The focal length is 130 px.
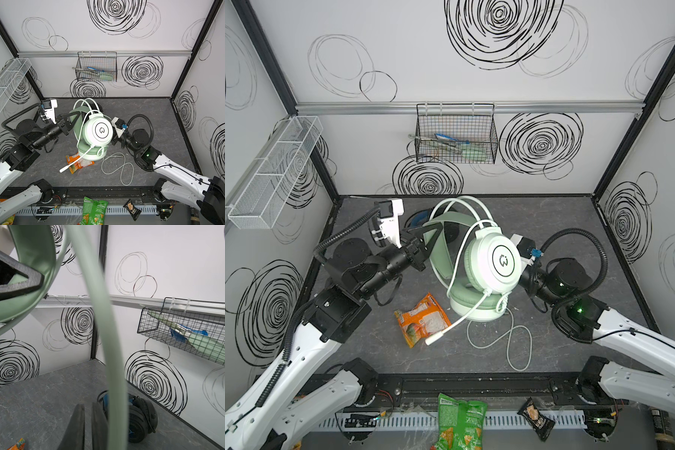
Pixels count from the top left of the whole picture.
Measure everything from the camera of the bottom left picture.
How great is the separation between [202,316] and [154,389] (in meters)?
0.377

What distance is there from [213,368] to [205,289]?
0.266m

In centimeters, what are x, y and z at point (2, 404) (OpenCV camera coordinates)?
(-43.3, 25.0, 42.3)

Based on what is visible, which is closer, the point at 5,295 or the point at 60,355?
the point at 5,295

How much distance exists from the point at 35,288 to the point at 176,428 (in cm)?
63.4

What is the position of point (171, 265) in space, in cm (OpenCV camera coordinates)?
(22.8, -27.3, 56.8)

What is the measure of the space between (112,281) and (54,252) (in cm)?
71.6

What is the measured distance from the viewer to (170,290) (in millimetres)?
585

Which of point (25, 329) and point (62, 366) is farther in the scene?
point (62, 366)

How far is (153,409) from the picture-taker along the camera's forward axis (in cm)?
45.8

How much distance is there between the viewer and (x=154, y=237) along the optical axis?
1.956 feet

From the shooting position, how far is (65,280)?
2.173ft

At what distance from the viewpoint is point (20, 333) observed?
55.8 centimetres

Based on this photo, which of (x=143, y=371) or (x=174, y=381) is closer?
(x=174, y=381)

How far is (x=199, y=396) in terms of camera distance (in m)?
0.568

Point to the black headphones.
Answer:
(141, 419)

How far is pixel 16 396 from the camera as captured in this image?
468mm

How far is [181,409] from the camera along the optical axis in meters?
0.611

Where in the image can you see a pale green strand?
(114, 380)
